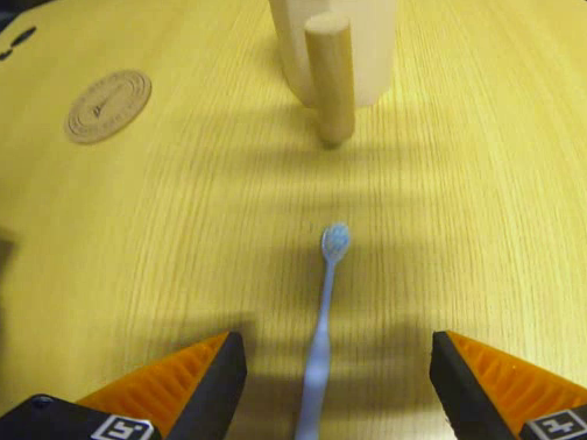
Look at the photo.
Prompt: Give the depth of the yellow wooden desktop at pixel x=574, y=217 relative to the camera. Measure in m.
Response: 0.177 metres.

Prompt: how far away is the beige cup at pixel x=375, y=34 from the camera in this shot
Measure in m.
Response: 0.186 metres.

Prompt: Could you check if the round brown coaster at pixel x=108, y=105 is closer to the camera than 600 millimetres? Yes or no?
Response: Yes.

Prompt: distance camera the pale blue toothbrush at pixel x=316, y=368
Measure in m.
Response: 0.170 metres.

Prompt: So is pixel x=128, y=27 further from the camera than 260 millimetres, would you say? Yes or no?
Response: Yes.

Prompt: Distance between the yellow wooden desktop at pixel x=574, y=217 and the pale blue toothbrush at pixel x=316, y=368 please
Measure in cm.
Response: 17.5 centimetres.

